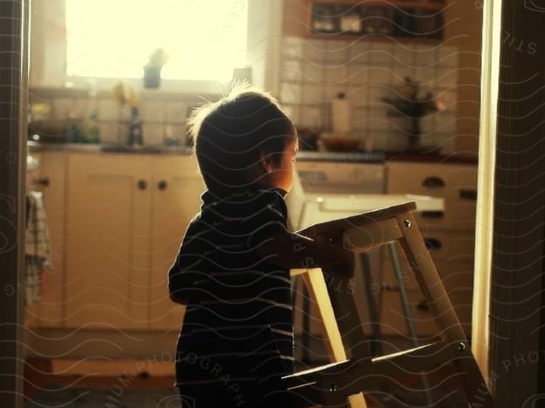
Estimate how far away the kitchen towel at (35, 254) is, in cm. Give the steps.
Edge pixels: (33, 189), (33, 304)
Physical span ≈ 34.1 cm
Span in pixels = 304 - 189 = 115 px
Focal length ≈ 1380 px
Distance = focal length * physical span / span in pixels = 1380 * 34.1 / 115 = 409.2 cm
